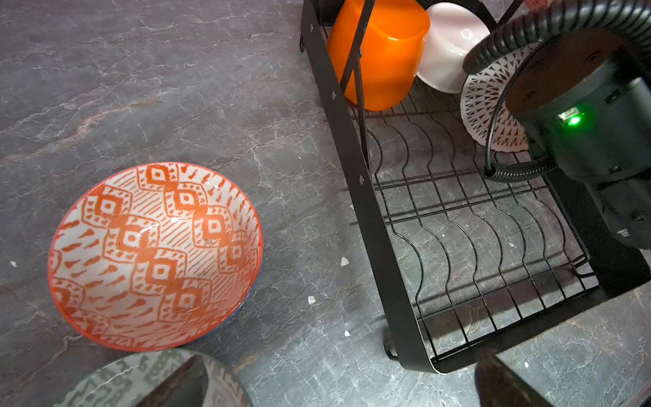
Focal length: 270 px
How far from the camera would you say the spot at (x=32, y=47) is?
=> 304 millimeters
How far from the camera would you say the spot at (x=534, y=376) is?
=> 262 millimeters
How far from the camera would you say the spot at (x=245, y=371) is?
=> 220 millimeters
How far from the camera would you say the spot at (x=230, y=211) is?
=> 220 millimeters
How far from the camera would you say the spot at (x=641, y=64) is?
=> 106 millimeters
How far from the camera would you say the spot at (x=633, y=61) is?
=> 108 millimeters
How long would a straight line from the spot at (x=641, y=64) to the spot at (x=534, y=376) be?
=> 284 millimeters
